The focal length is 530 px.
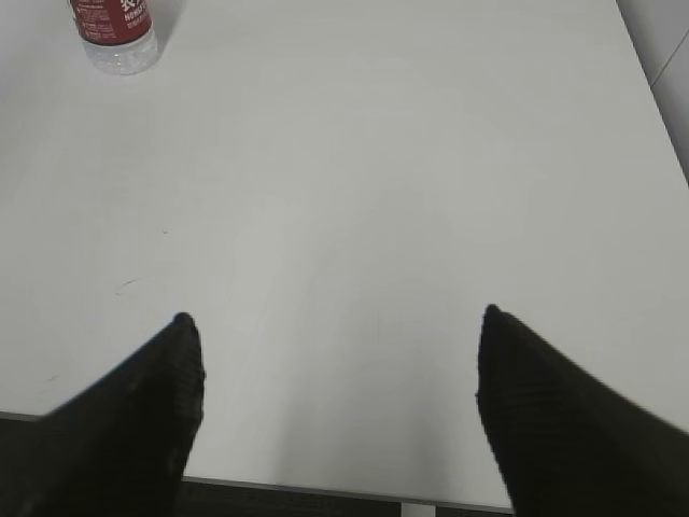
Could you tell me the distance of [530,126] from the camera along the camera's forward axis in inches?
20.10

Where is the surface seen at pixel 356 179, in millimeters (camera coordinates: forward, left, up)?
(457, -9, 52)

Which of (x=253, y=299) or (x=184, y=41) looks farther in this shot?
(x=184, y=41)

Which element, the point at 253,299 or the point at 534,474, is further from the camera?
the point at 253,299

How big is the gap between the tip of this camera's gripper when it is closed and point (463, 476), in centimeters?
25.2

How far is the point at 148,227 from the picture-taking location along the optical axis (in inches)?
16.26

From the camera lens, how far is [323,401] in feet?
1.145

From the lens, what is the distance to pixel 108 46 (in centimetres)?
46.4

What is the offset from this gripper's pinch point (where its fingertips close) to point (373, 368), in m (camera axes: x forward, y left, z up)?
(0.243, -0.019, -0.064)

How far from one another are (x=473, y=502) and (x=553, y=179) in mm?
284

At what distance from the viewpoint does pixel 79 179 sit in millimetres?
432

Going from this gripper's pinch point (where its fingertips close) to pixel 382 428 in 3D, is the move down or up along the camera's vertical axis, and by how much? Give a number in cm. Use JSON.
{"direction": "down", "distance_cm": 9.7}

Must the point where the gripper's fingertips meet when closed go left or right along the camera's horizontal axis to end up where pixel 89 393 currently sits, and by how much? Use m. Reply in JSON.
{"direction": "left", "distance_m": 0.040}

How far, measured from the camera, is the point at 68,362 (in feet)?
1.149

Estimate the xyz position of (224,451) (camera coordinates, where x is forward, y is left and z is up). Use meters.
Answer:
(0.327, 0.075, -0.131)

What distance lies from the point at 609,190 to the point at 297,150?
0.918 ft

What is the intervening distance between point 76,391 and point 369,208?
0.817 feet

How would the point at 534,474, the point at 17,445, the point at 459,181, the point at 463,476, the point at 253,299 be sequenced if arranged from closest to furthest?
1. the point at 17,445
2. the point at 534,474
3. the point at 463,476
4. the point at 253,299
5. the point at 459,181

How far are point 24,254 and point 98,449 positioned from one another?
0.379 metres

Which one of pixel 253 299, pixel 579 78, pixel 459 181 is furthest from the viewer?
pixel 579 78

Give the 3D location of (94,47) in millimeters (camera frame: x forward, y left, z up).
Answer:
(467, 221, 167)

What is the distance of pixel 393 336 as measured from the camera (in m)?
0.379

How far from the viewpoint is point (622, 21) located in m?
0.615

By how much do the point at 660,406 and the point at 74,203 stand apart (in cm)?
45.6

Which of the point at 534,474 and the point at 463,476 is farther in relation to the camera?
the point at 463,476

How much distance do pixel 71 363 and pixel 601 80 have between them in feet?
1.807

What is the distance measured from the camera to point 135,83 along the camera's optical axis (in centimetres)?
49.3
